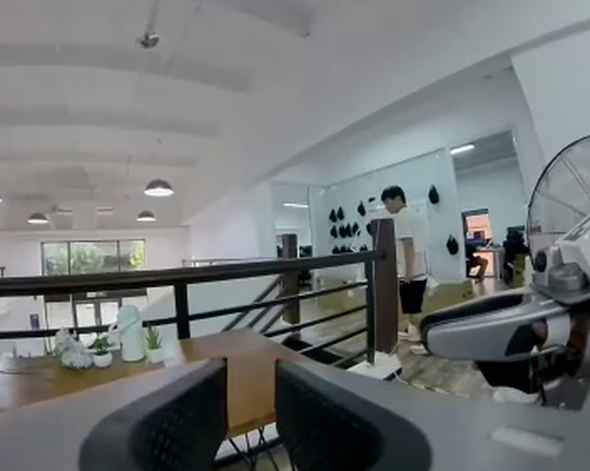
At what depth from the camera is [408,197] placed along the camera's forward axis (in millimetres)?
3909

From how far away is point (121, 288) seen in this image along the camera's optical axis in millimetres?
880

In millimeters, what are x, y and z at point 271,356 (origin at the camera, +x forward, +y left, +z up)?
(759, 67, -390)

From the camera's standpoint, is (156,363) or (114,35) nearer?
(156,363)

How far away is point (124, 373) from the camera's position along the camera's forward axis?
0.567 metres

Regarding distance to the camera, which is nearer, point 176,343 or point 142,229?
point 176,343

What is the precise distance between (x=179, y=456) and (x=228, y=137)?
4.603 meters

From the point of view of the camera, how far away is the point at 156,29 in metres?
2.124

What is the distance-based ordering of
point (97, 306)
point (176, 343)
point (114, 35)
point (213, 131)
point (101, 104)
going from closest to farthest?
point (176, 343) → point (114, 35) → point (101, 104) → point (213, 131) → point (97, 306)

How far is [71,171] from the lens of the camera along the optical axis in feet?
13.141

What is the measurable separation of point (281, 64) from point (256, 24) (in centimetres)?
65.5

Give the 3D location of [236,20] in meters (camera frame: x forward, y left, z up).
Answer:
(2.302, 0.569, 2.444)

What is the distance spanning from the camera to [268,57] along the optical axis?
2.965 metres

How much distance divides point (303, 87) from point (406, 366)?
3072mm

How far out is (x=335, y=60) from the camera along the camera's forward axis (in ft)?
7.696

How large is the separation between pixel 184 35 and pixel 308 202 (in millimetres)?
3571

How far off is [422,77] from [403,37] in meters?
0.436

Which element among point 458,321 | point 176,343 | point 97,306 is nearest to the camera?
point 458,321

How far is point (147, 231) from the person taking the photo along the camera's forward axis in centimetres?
569.6

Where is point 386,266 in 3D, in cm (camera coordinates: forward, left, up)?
(205.6, -76.0, -25.1)

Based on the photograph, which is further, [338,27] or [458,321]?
[338,27]

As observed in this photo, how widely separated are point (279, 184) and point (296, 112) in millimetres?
1924

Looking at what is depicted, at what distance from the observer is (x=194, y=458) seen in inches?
2.83
